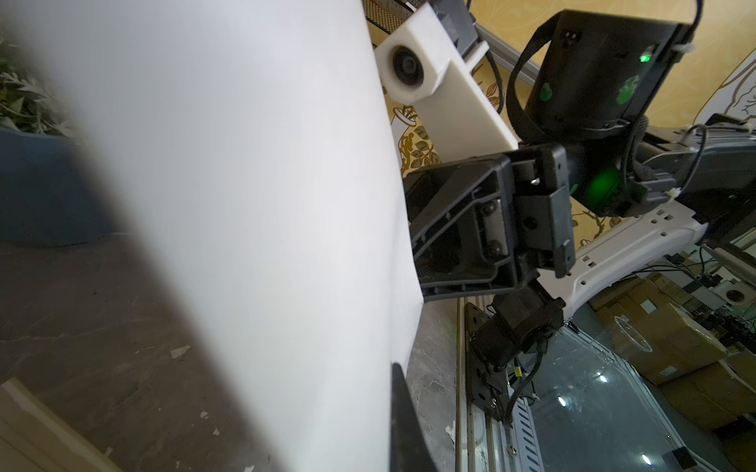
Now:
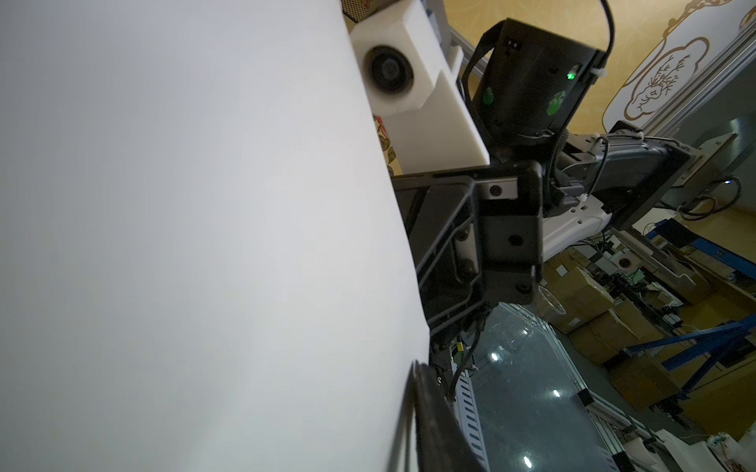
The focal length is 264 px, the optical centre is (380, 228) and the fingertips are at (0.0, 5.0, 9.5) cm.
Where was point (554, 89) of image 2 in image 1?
[625, 75]
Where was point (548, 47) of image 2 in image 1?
[613, 31]
